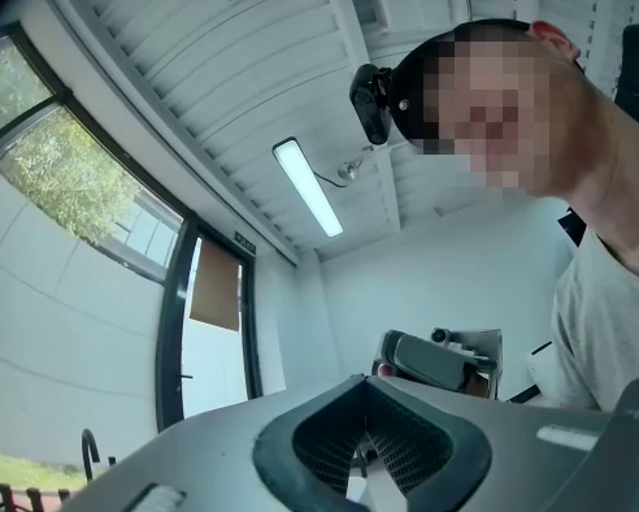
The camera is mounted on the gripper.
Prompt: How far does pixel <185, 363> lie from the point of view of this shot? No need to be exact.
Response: ~108 cm

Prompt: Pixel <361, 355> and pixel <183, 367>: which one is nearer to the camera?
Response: Pixel <183, 367>

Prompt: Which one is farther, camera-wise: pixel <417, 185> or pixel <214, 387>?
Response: Pixel <417, 185>

